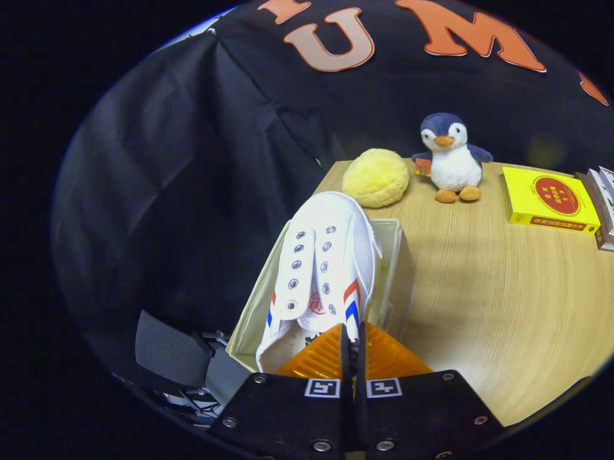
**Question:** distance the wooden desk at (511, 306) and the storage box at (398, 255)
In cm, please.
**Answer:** 24.6 cm

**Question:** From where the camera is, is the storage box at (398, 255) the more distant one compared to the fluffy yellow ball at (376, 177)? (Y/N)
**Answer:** N

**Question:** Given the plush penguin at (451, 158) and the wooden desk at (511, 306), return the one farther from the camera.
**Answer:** The plush penguin

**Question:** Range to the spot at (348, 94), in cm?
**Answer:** 60.0 cm

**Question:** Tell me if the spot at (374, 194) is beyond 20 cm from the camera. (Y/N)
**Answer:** Y

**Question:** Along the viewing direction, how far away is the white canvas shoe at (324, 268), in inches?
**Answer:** 6.2 in

